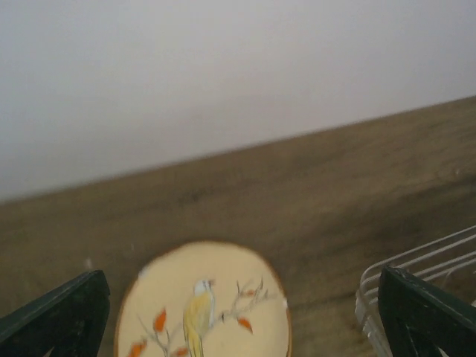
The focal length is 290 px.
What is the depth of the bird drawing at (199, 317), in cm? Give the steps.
Real size ≈ 3.6 cm
Edge pixels: (184, 317), (213, 318)
Size in pixels = sqrt((213 - 184)^2 + (318 - 317)^2) = 29 px
Distance from the camera = focal length * real size / size in pixels = 290 * 3.6 / 29 = 36.0 cm
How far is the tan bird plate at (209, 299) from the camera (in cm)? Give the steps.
Real size ≈ 19.2 cm
Edge pixels: (124, 299), (285, 299)
Size in pixels = 285 - 124 = 161 px
Distance from the camera = focal length * real size / size in pixels = 290 * 19.2 / 161 = 34.6 cm
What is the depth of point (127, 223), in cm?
44.9
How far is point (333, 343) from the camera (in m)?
0.33
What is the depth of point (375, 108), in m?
0.55
